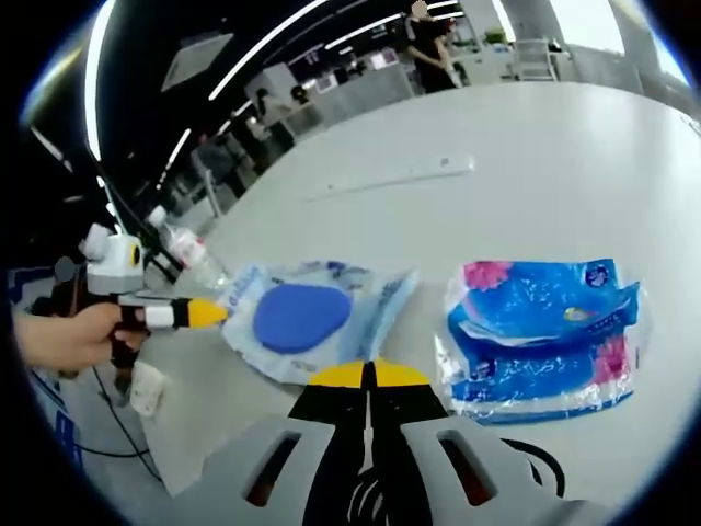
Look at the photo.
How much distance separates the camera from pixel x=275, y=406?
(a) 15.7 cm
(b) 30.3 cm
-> (a)
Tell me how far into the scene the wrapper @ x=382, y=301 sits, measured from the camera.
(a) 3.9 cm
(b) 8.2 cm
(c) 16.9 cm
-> (c)
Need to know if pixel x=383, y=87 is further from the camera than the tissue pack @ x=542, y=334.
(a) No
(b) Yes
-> (b)
